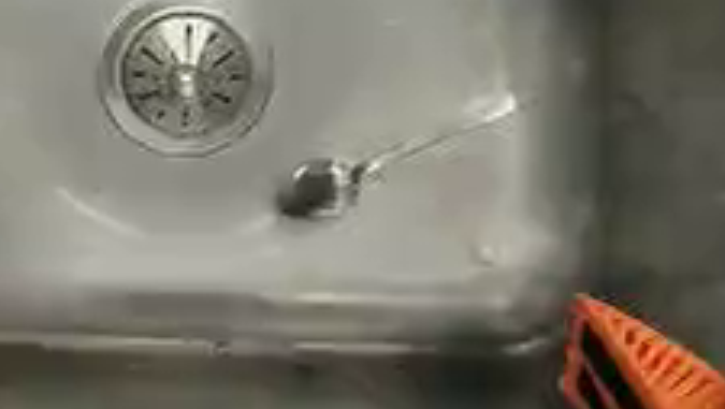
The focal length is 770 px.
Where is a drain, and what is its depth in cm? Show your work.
Location: (182, 78)
Edge pixels: (104, 75), (265, 75)
Size in pixels = 265 − 104 = 161 px
Actual size ≈ 10.2 cm
Distance from the camera = focal length × actual size / size in pixels = 770 × 10.2 / 161 = 48.8 cm
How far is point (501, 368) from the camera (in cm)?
42.1
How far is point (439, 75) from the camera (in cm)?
49.0
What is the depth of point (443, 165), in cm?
47.7
